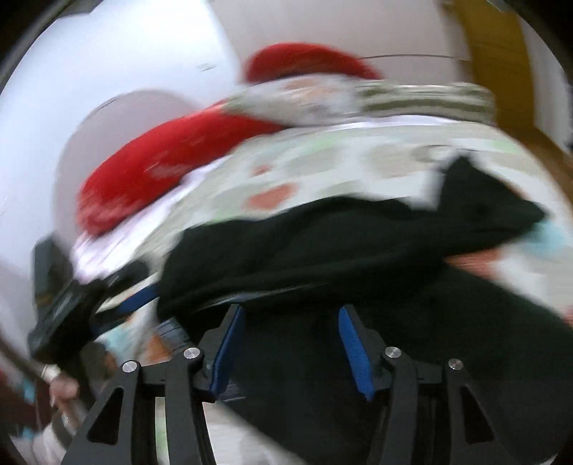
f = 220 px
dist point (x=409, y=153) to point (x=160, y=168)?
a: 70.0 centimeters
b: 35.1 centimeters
a: 70.0 centimeters
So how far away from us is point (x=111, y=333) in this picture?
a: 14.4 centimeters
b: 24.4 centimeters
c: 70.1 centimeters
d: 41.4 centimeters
b: 24.4 centimeters
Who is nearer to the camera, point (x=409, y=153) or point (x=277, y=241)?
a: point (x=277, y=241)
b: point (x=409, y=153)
a: point (x=277, y=241)
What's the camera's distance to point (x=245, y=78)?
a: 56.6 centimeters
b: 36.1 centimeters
a: 56.6 centimeters
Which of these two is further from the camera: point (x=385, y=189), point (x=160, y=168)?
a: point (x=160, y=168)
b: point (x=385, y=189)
a: point (x=160, y=168)
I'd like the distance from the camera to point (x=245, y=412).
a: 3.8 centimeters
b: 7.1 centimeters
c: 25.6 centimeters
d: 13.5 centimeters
d: 13.5 centimeters
